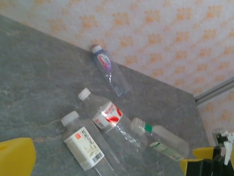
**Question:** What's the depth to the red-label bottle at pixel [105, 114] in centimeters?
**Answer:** 50 cm

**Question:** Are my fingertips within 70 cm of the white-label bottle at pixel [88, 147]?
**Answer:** yes

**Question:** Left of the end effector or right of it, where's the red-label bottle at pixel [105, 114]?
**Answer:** left

